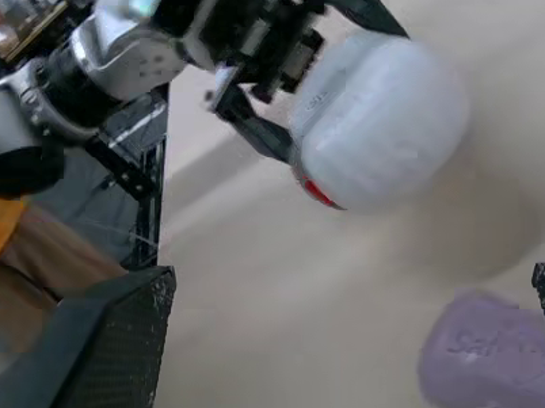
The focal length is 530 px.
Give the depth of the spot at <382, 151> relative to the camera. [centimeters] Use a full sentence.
In camera coordinates, the spot at <382, 151> has a depth of 19.2 centimeters.

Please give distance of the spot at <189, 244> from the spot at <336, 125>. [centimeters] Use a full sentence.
The distance from the spot at <189, 244> to the spot at <336, 125> is 23.3 centimeters.

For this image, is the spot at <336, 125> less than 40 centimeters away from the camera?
yep

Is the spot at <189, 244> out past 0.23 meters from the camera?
yep

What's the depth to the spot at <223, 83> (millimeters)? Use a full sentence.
The camera is separated from the spot at <223, 83> by 285 millimeters.

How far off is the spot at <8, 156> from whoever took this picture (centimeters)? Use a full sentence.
Relative to the camera, the spot at <8, 156> sits at a depth of 39.1 centimeters.

